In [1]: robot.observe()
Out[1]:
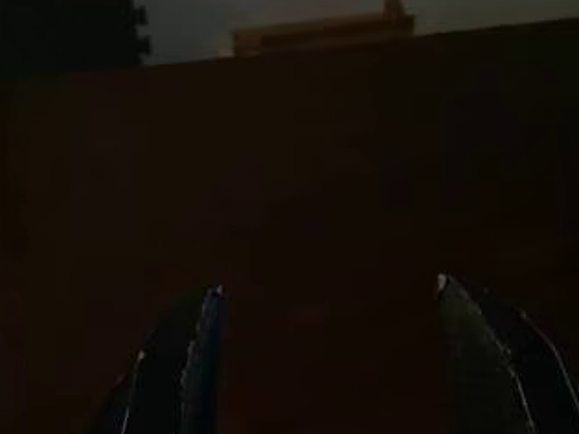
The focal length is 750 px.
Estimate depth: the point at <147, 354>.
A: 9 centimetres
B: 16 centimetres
A
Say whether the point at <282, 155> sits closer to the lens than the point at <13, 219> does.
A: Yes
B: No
B
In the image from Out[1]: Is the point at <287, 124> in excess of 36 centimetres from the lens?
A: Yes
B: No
A
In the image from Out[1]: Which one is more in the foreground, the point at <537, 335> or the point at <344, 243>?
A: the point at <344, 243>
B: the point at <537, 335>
B
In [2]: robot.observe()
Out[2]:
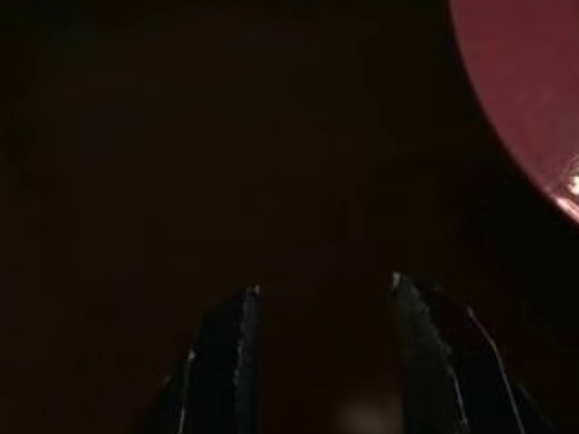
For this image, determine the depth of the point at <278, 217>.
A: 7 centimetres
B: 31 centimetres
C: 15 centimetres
B
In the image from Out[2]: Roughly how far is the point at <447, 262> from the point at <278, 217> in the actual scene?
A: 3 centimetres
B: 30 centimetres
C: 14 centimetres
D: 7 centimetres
D
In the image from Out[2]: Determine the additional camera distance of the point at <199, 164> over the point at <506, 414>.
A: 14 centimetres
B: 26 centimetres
B
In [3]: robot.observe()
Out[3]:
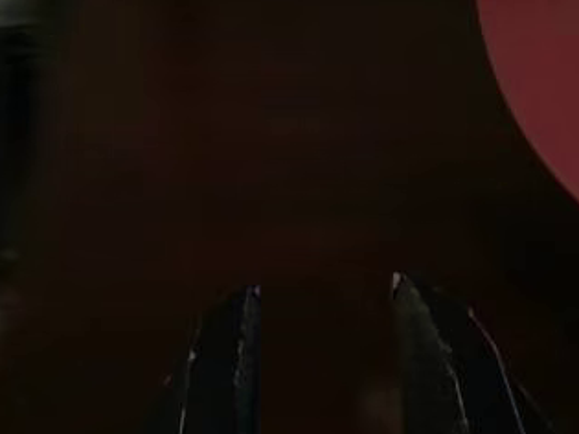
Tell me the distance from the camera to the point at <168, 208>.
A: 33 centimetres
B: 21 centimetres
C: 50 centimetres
A
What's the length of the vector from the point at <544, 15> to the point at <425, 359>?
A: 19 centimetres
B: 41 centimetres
A
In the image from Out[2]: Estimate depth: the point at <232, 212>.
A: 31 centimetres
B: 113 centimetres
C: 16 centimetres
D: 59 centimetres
A
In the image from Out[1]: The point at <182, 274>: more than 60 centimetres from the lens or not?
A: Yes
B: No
B
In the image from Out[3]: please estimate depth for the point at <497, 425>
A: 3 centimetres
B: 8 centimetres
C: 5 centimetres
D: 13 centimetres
B
